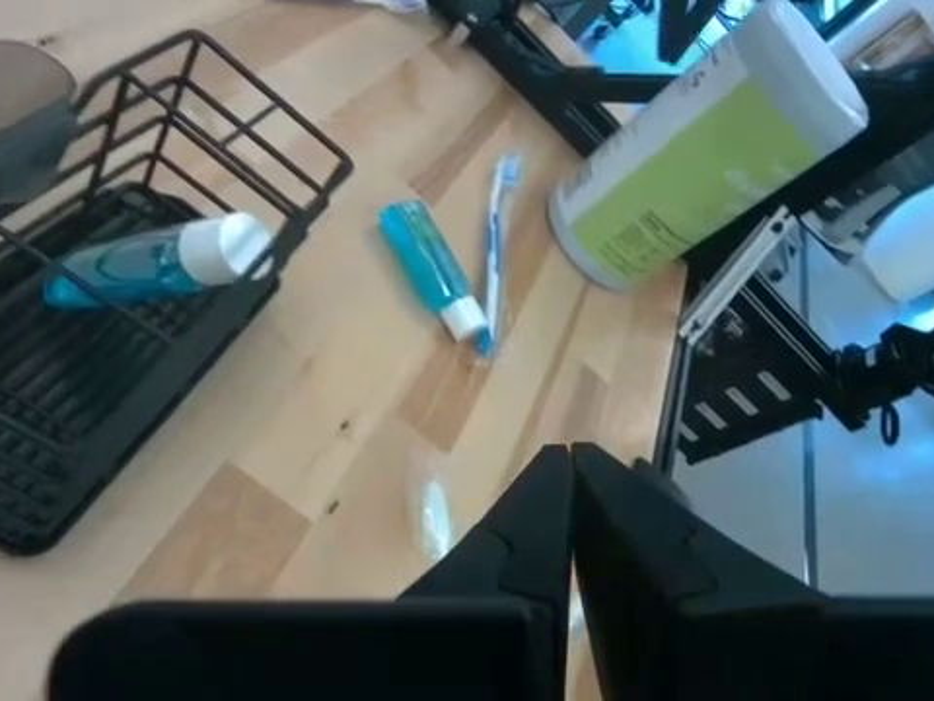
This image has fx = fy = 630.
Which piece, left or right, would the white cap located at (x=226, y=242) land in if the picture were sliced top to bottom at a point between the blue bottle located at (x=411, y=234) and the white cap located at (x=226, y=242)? Left
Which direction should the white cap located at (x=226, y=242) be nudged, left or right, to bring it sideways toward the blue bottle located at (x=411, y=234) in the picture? Right
